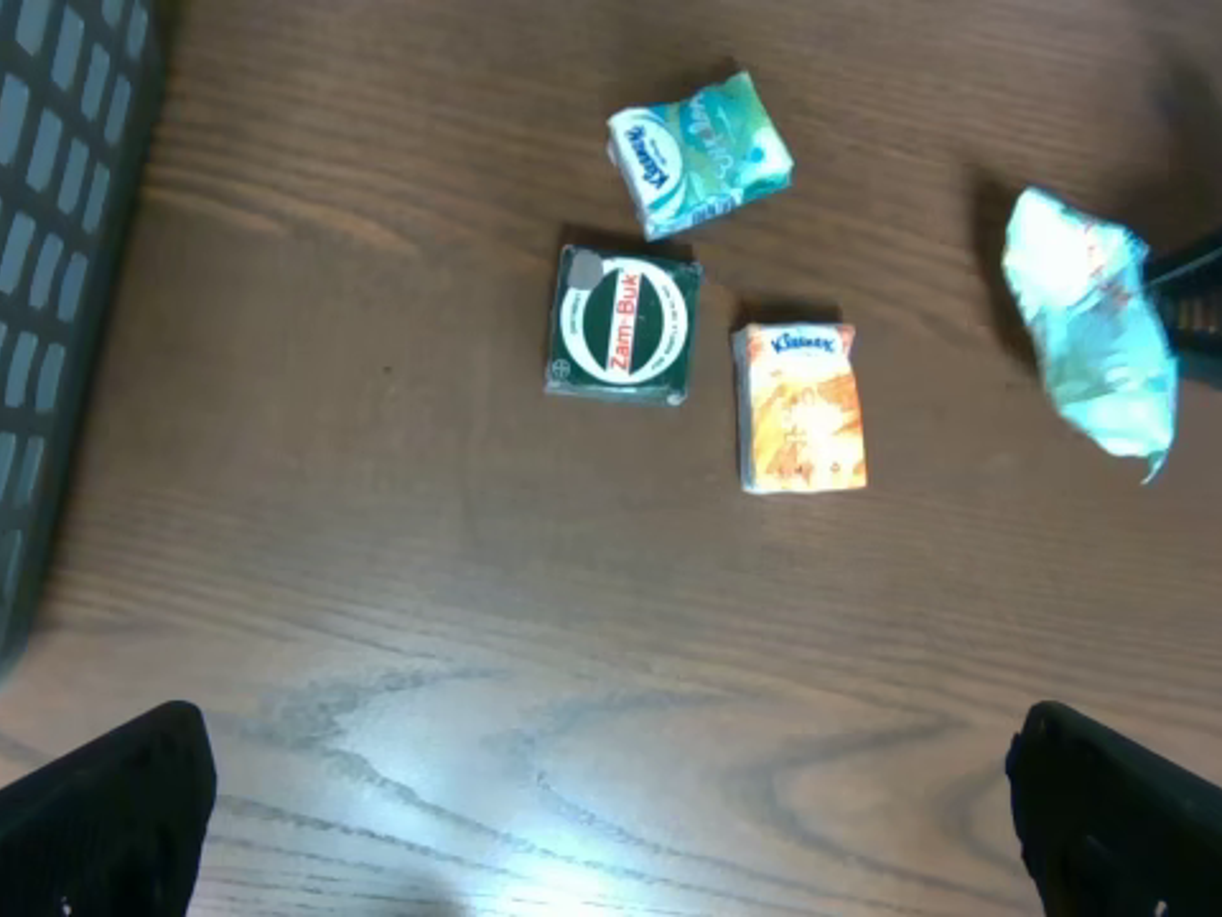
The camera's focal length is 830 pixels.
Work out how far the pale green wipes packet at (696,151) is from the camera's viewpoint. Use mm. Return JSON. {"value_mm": 357}
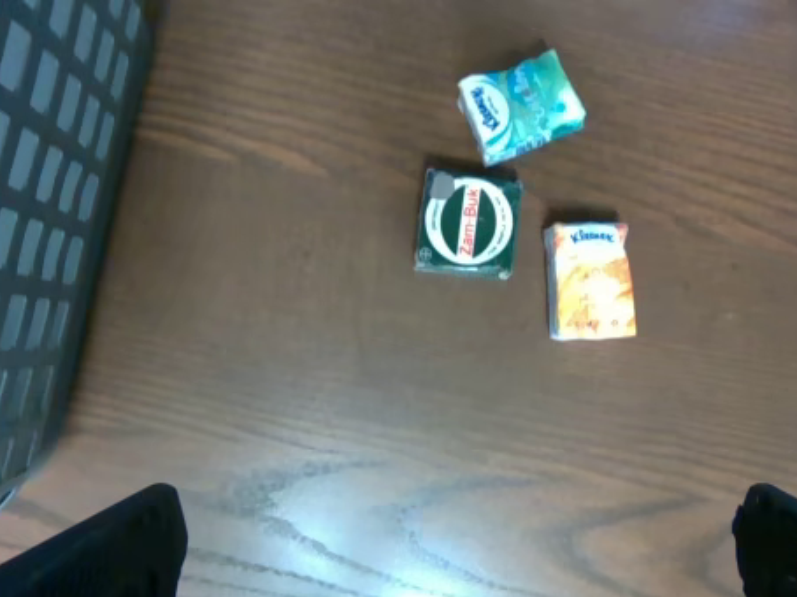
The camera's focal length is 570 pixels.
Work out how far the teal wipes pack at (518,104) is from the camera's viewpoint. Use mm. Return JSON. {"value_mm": 357}
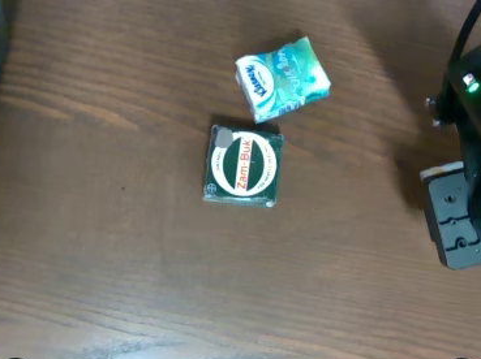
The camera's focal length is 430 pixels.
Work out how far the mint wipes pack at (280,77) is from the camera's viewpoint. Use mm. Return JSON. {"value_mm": 357}
